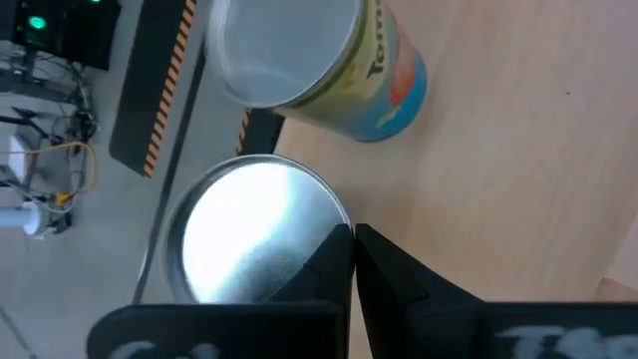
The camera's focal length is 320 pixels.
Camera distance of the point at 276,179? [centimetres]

~12.3 cm

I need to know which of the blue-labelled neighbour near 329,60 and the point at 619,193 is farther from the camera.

the point at 619,193

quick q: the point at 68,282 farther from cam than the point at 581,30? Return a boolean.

true

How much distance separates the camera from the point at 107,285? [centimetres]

~212.3 cm

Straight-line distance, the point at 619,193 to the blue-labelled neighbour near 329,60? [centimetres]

~14.1 cm

